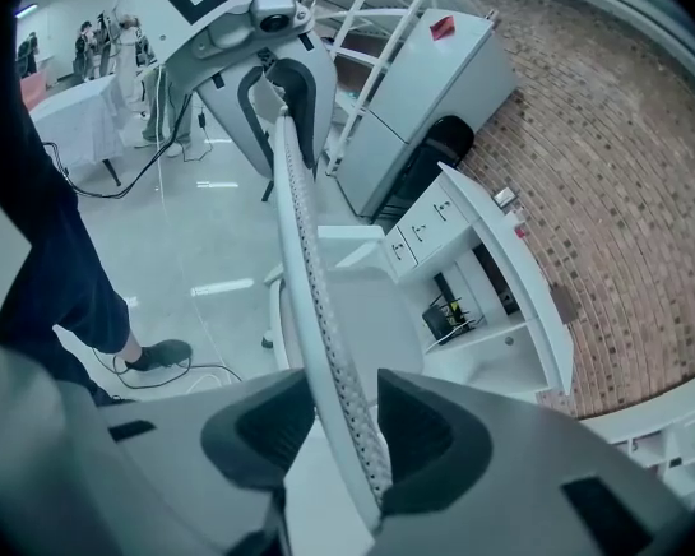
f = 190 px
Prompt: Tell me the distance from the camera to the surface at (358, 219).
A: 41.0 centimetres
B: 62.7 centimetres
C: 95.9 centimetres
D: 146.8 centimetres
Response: D

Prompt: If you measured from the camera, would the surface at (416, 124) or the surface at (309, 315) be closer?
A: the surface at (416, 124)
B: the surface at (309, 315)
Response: B

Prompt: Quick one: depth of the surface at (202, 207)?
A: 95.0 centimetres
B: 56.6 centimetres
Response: A

